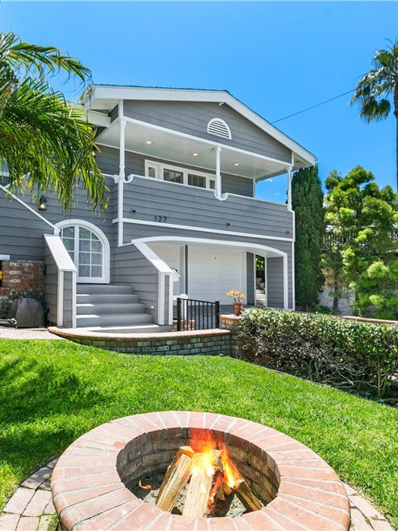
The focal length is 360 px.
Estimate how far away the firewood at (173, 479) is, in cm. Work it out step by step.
Edge pixels: (188, 457), (159, 509)
True size ≈ 36.6 cm
Size in pixels = √((188 − 159)² + (509 − 457)²) = 60 px
Depth = focal length × true size / size in pixels = 360 × 36.6 / 60 = 219.6 cm
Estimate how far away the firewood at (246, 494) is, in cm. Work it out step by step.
Edge pixels: (240, 481), (261, 509)
True size ≈ 22.0 cm
Size in pixels = √((261 − 240)² + (509 − 481)²) = 35 px
Depth = focal length × true size / size in pixels = 360 × 22.0 / 35 = 226.3 cm
